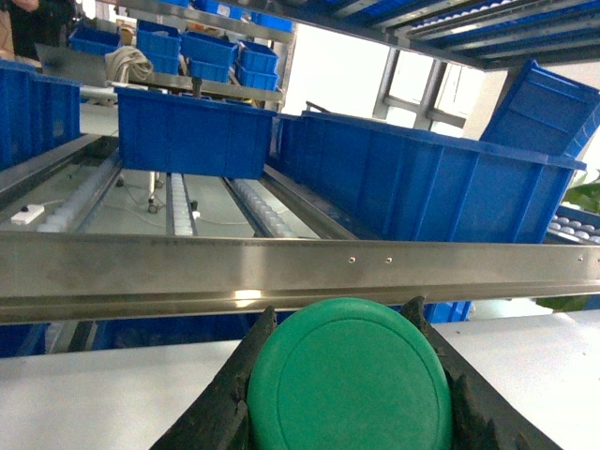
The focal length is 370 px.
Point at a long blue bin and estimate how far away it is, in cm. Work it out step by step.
Location: (226, 144)
Edges: (119, 127), (267, 146)
Size in pixels = √((267 − 119)² + (146 − 127)²) = 149 px
Real size ≈ 31.0 cm
Distance = focal length × real size ÷ size in pixels = 370 × 31.0 ÷ 149 = 77.0 cm
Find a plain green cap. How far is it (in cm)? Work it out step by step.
Location: (347, 377)
Edges: (252, 374), (443, 374)
Size in pixels = 443 − 252 = 191 px
Real size ≈ 3.5 cm
Distance = focal length × real size ÷ size in pixels = 370 × 3.5 ÷ 191 = 6.8 cm
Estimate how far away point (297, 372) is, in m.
0.067
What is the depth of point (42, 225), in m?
0.443
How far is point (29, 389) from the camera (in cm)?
40.2
